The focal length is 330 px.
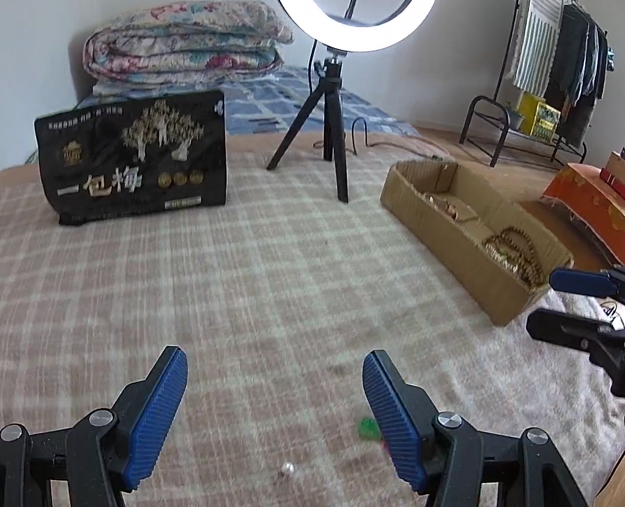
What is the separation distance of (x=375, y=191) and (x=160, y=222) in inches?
12.45

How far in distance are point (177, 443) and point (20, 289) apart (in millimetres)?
244

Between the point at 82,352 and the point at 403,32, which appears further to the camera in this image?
the point at 403,32

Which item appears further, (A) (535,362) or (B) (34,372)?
(A) (535,362)

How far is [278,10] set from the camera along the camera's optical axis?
130.4cm

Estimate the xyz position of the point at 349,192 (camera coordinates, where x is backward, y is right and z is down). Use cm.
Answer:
(-48.3, 5.6, -9.1)

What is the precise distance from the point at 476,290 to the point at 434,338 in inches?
3.64

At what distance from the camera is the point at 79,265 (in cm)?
28.8

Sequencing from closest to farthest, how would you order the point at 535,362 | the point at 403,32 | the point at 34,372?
the point at 34,372 < the point at 535,362 < the point at 403,32

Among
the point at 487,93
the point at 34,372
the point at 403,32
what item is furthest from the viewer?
the point at 487,93

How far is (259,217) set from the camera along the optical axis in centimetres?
39.9

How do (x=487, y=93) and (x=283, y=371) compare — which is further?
(x=487, y=93)

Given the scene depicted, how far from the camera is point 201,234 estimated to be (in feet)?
1.176

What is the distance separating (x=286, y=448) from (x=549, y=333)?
0.609ft

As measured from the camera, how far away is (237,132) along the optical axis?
0.650 metres

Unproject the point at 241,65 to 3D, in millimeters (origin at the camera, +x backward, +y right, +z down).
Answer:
(-1029, -238, -689)

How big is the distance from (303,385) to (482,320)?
0.216 m

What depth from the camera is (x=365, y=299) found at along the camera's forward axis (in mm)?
322

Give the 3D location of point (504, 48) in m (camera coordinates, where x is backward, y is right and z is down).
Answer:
(-1.768, 1.482, -1.525)

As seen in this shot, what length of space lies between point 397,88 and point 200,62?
1.308 meters

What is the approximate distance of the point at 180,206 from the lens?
38.2 centimetres

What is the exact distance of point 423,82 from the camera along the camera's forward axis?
1834 mm

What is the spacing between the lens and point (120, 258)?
308mm
